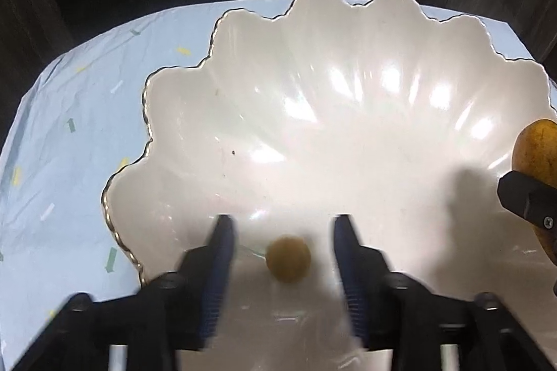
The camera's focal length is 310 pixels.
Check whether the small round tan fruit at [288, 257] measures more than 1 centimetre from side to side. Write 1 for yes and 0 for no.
1
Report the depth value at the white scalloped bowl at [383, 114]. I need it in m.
I'd estimate 0.209 metres.
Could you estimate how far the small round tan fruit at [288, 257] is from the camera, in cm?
I'd say 15.8 centimetres.
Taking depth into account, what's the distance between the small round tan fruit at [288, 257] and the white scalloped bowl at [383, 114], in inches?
Just about 4.6 inches.
